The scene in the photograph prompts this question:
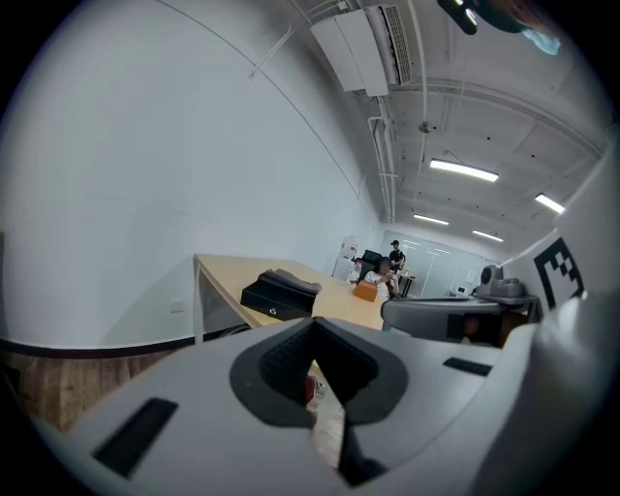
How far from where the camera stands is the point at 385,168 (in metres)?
2.377

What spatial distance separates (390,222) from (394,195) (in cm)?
208.5

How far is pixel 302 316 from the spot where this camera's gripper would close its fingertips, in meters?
0.366

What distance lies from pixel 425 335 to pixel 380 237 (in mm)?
5653

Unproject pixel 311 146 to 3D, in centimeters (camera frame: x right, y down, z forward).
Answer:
(-0.3, -104.1, 131.8)

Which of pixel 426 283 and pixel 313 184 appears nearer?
pixel 313 184

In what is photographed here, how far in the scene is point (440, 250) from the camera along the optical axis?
13.393ft

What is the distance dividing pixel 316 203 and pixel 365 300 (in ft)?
3.961

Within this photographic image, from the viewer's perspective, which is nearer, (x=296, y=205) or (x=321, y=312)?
(x=321, y=312)

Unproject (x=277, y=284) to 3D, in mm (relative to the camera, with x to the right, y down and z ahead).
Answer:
(-137, 144, 566)

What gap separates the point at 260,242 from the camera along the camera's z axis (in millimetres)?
1160

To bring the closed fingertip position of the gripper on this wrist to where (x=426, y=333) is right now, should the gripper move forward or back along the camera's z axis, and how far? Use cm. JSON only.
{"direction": "back", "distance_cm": 2.4}

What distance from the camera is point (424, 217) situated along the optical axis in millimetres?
4098

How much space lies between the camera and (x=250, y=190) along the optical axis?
0.955 metres

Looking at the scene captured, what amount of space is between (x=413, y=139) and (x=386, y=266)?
257.0 cm

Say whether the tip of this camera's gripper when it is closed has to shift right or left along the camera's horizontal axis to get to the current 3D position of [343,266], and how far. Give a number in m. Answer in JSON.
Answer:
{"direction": "right", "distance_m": 0.546}

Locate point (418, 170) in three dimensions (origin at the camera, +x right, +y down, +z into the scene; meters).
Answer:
(2.761, -2.044, 3.039)

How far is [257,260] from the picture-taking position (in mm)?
1098

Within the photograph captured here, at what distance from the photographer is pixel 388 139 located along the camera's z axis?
1.630m

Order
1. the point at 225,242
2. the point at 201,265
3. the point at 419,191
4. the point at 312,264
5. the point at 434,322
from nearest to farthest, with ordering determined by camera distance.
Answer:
the point at 434,322 → the point at 201,265 → the point at 225,242 → the point at 312,264 → the point at 419,191

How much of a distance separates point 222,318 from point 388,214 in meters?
5.111

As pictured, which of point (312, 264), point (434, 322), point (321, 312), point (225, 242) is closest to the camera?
point (434, 322)

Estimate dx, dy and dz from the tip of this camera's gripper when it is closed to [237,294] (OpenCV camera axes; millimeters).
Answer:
(-277, 117, 377)

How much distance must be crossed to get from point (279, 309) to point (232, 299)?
0.186 metres

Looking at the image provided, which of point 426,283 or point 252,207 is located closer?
point 252,207

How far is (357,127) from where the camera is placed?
2.004 metres

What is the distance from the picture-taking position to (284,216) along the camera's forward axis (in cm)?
130.4
